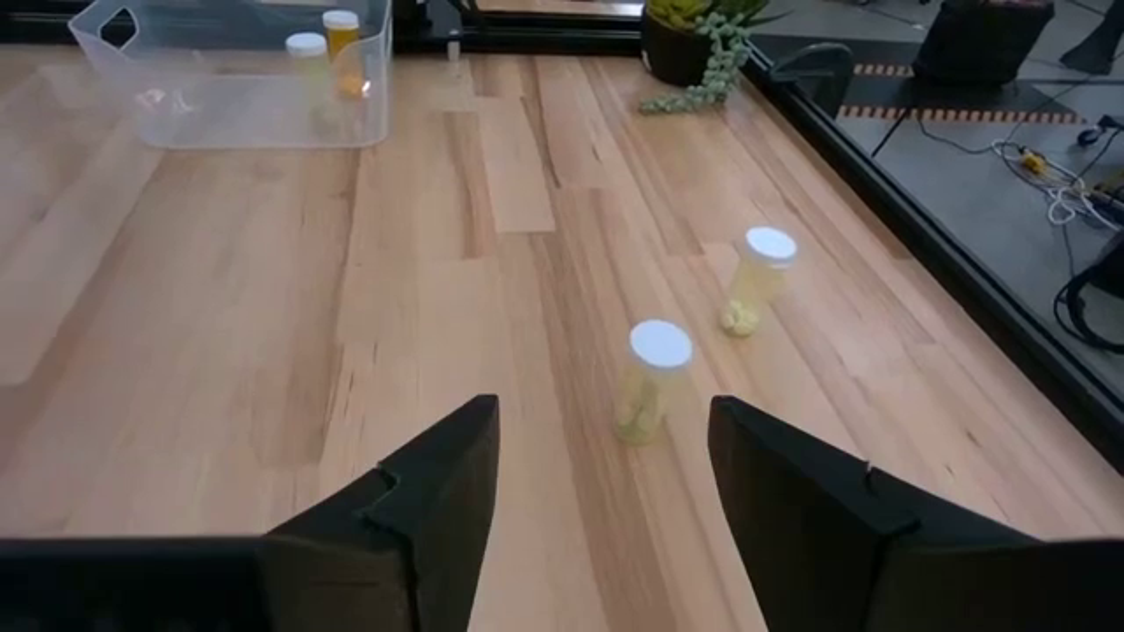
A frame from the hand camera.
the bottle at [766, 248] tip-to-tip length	3 in
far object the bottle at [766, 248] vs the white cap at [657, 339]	the bottle
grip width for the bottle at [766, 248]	1 in
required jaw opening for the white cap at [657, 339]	1 in
